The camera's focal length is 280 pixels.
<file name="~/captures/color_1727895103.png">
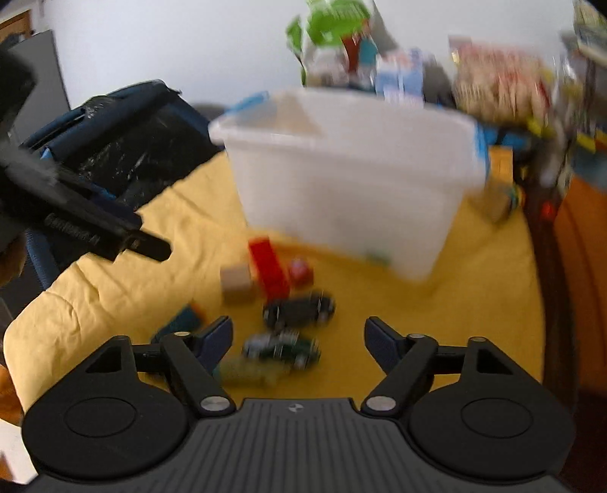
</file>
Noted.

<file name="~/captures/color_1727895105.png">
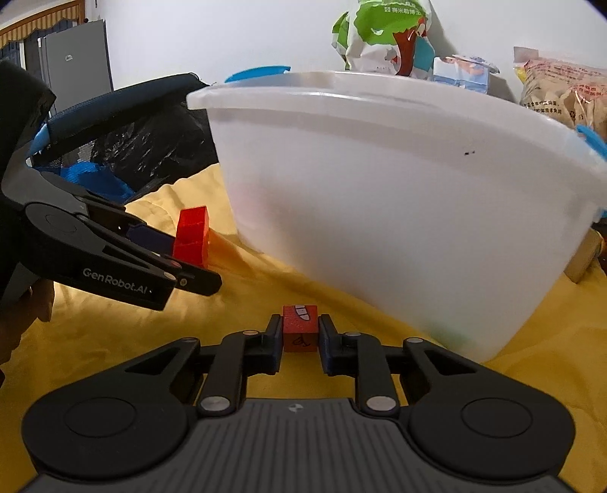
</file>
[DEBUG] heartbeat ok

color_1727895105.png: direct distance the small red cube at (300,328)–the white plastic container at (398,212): 2.9 inches
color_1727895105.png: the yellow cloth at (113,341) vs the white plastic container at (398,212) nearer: the white plastic container
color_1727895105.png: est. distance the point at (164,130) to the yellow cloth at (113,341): 33.8 inches
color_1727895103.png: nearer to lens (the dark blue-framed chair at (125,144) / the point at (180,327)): the point at (180,327)
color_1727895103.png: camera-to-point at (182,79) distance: 36.9 inches
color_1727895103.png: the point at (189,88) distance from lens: 37.8 inches
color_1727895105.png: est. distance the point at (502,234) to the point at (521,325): 2.6 inches
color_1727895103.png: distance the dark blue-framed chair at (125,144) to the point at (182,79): 15.0 inches
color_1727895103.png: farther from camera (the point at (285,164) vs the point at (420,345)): the point at (285,164)
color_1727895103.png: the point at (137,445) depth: 1.5 inches
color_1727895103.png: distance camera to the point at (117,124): 17.8 inches
